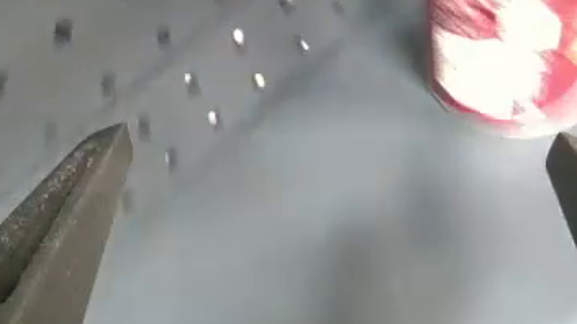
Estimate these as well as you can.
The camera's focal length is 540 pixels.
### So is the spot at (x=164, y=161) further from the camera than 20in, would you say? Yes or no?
No.

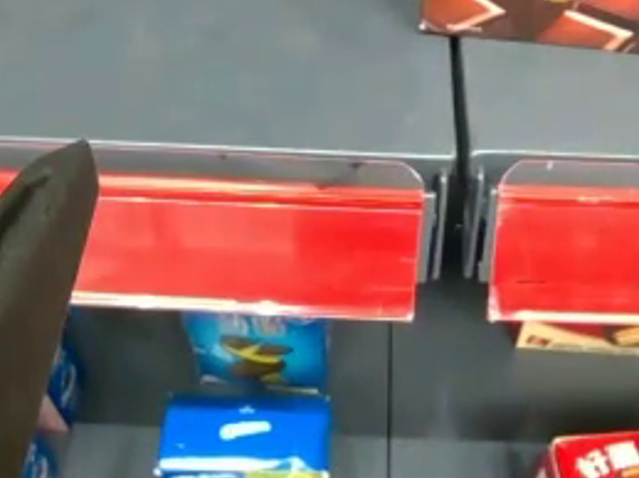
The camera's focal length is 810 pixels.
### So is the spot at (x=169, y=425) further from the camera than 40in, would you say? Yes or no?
No.

